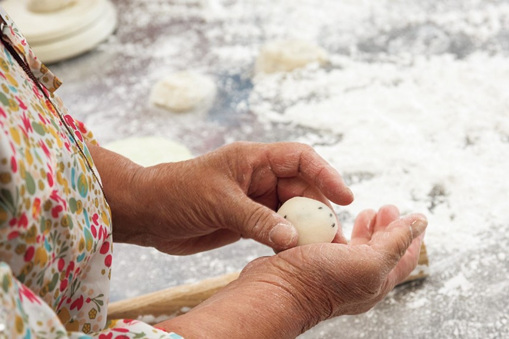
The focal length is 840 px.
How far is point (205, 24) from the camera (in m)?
1.258
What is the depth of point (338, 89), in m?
1.024
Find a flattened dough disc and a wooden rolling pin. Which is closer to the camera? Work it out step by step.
Flattened dough disc: at (150, 150), depth ~ 94.6 cm
Wooden rolling pin: at (199, 293), depth ~ 73.5 cm
Comparison: 73.5 < 94.6
Closer: wooden rolling pin
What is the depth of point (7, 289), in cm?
47.2
